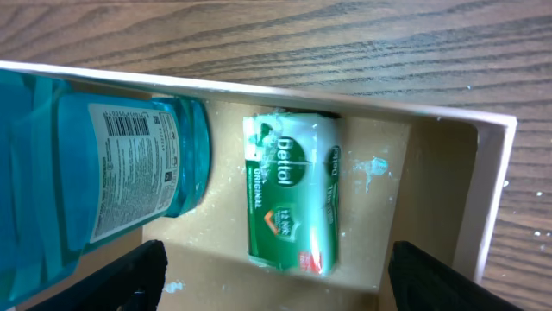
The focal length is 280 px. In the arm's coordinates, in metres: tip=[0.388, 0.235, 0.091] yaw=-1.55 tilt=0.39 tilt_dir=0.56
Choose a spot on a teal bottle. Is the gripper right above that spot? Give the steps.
Teal bottle: at (106, 154)
Going straight down, the gripper lands at: (296, 207)
Offset right in the picture ≈ -0.069 m
Offset up in the picture ≈ 0.032 m
Picture right, in the arm's axes = (cos(yaw), sin(yaw)) = (cos(-1.55), sin(-1.55)) = (0.021, -1.000)
Picture up, in the arm's axes = (-sin(yaw), cos(yaw)) = (1.000, 0.021)
Move = offset right × picture right + offset up × picture up = -0.069 × (0.021, -1.000) + 0.032 × (1.000, 0.021) = (0.031, 0.070) m
Goal = tip + move = (0.388, 0.235) + (0.031, 0.070) = (0.419, 0.305) m
Length of the move = √(0.031² + 0.070²) = 0.077 m
Lined up (within 0.02 m)? 0.077 ≥ 0.02, so no
